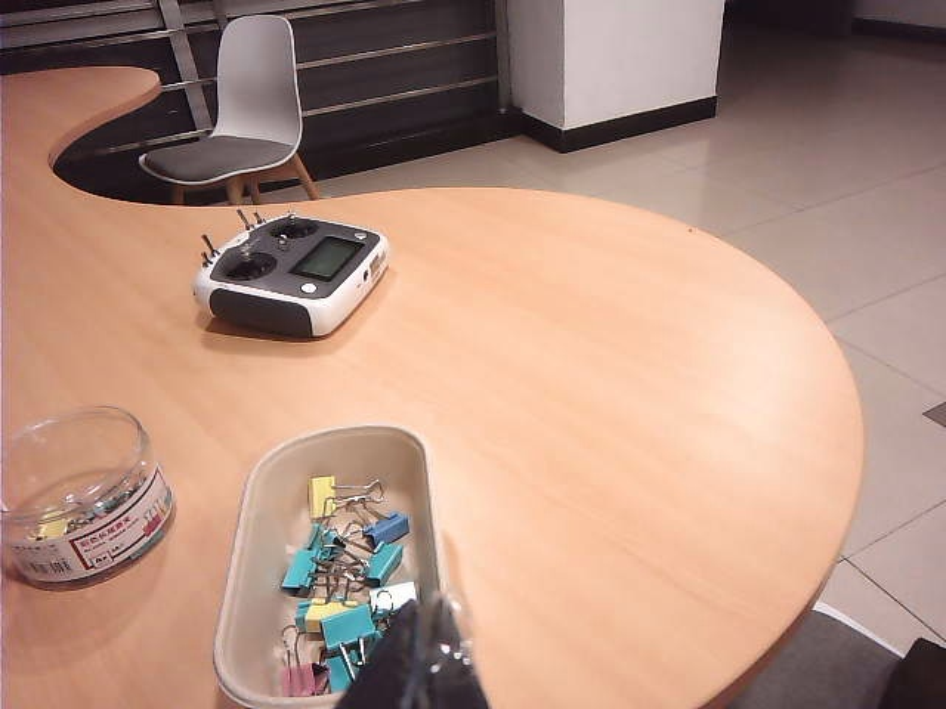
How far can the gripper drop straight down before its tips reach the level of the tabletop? 255 millimeters
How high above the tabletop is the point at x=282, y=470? 40 millimeters
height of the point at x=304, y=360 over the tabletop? 0 millimeters
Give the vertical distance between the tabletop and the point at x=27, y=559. 29 millimeters
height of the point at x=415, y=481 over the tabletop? 25 millimeters
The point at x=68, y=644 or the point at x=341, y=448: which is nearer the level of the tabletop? the point at x=68, y=644
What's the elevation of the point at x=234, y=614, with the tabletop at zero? 43 millimeters
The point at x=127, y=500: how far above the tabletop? 45 millimeters
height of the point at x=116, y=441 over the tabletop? 52 millimeters
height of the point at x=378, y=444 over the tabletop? 40 millimeters
